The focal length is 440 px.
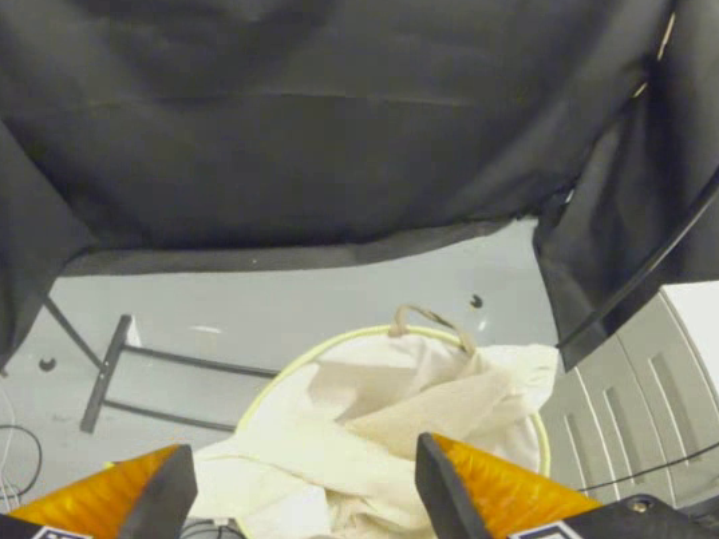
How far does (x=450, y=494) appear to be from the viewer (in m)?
0.110

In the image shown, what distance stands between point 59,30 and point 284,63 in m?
0.461

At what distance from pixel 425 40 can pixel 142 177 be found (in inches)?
27.11

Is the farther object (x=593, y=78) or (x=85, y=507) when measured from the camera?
(x=593, y=78)

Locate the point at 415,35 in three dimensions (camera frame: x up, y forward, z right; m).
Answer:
(0.521, 0.726, 0.128)

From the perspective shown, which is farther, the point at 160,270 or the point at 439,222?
the point at 439,222

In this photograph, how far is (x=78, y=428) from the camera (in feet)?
2.603

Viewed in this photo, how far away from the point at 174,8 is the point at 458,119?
2.167 ft

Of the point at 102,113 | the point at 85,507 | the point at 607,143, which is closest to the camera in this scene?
the point at 85,507

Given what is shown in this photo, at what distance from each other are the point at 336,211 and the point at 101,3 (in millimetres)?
775

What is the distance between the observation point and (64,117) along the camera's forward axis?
66.2cm

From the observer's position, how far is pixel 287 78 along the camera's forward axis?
0.748 metres

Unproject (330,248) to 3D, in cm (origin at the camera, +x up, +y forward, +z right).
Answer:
(6.4, 112.5, -7.7)

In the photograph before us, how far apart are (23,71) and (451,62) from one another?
89.0 centimetres

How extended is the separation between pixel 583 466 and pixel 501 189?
801 millimetres

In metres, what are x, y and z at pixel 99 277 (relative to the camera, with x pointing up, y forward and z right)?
(-0.034, 0.969, -0.675)

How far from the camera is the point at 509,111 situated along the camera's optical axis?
911 millimetres

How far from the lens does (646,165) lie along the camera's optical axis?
922 millimetres

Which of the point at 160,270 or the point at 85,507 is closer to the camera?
the point at 85,507

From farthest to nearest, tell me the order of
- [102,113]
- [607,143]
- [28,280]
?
1. [607,143]
2. [28,280]
3. [102,113]

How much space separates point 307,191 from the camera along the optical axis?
0.985m

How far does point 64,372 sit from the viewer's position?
0.853 meters

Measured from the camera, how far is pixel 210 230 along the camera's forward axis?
1004 mm
